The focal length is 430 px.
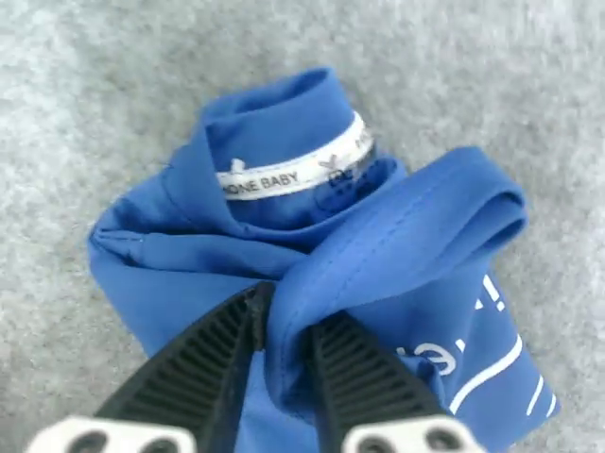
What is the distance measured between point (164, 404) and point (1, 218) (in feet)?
0.37

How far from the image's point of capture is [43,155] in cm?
14.7

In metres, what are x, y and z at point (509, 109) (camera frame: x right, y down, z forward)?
(0.072, -0.043, 0.156)

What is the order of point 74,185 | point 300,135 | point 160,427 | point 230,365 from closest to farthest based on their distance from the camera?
point 160,427, point 230,365, point 300,135, point 74,185

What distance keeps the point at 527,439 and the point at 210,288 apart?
0.523 feet

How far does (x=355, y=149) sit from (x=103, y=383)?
134 mm

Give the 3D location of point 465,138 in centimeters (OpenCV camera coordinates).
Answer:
(5.6, -3.3, 15.7)

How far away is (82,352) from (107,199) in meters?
0.06

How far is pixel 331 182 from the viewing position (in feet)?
0.43

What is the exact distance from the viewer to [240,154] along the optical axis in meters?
0.13

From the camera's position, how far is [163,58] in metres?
0.14

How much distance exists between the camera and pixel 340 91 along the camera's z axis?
0.13 meters

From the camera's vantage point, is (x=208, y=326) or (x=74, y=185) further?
(x=74, y=185)

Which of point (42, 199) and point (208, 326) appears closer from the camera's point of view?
point (208, 326)

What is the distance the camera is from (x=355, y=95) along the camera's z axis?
0.15 metres

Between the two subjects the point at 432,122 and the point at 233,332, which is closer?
the point at 233,332

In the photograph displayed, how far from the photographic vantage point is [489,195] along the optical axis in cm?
10.3

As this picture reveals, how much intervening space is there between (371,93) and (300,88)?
3.1 centimetres

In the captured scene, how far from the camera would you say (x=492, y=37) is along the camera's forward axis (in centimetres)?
15.0

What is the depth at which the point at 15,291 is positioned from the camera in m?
0.16

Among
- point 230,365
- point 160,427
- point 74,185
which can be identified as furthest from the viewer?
point 74,185

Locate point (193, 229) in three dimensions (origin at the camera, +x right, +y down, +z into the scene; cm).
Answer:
(-3.7, 0.1, 13.3)

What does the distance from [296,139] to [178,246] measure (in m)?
0.05
